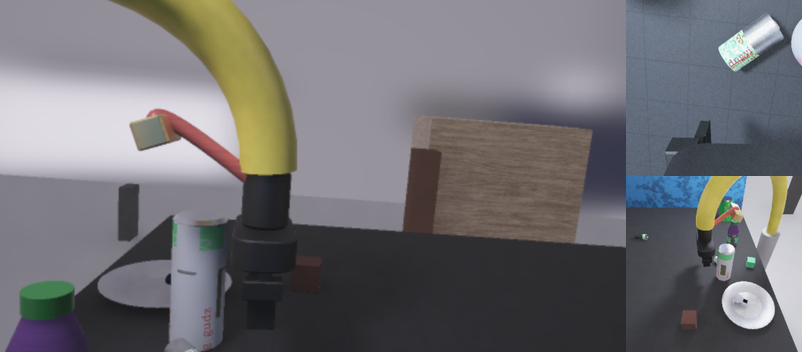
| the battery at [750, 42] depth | 6.8 inches |
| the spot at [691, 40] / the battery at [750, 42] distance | 2.4 inches |
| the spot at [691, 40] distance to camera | 8.2 inches |
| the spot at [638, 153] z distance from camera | 10.3 inches |
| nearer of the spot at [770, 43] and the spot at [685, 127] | The spot at [770, 43] |
